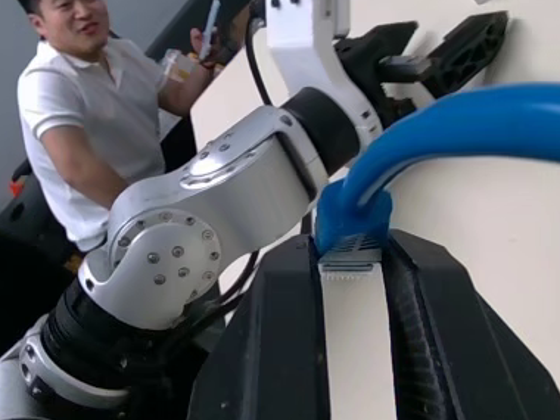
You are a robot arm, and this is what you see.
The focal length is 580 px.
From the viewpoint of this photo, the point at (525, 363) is 0.06 m away.
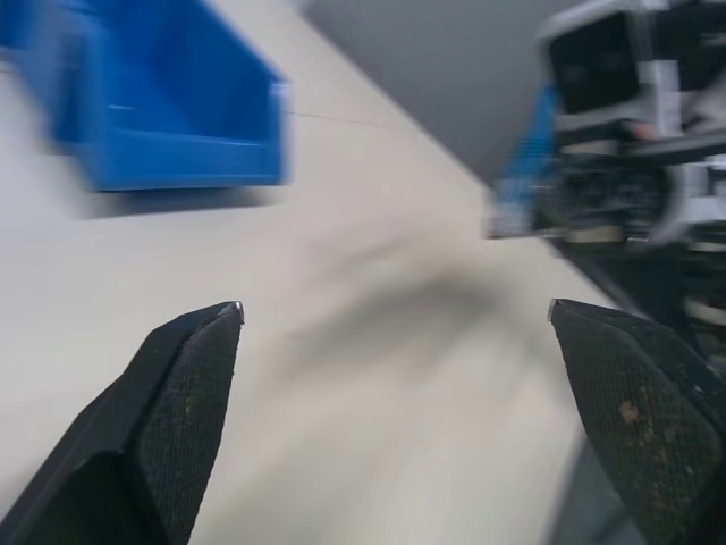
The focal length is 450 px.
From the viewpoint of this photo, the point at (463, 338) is 0.35 m away.
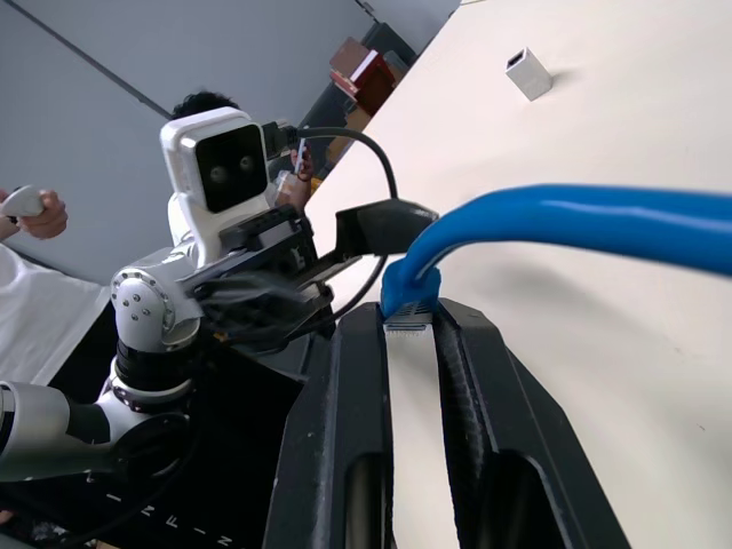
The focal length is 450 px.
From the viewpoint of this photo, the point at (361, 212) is 0.23 m away.
